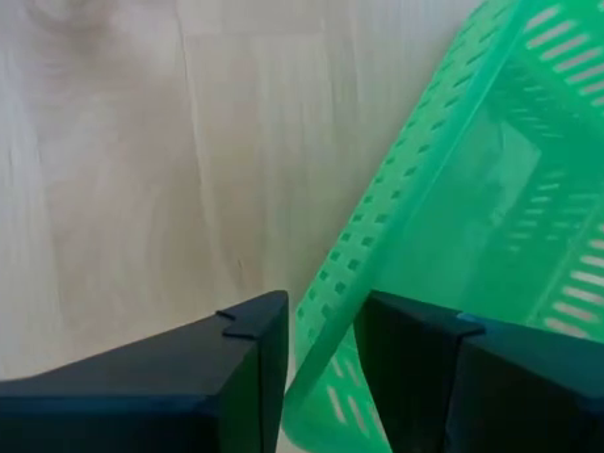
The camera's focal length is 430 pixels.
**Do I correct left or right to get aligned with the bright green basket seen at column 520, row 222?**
right

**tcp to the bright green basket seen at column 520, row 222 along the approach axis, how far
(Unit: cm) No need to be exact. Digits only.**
6

